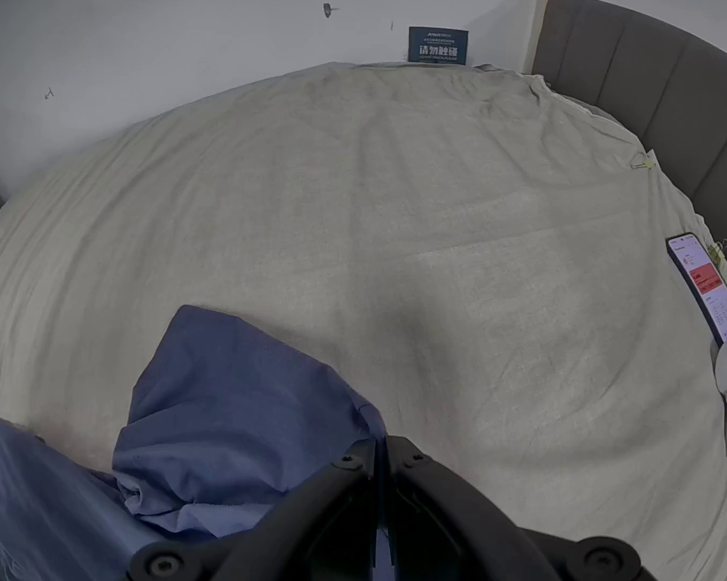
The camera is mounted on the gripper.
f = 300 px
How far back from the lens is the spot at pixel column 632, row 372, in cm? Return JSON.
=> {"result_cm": 18.3}
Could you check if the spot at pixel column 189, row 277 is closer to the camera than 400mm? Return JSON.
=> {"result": true}
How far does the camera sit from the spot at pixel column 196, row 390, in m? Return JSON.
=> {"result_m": 0.196}
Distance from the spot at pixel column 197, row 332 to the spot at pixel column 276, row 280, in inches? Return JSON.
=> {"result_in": 3.2}
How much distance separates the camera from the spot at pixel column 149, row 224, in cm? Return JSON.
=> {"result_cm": 32.0}
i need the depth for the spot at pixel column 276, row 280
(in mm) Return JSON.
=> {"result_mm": 257}
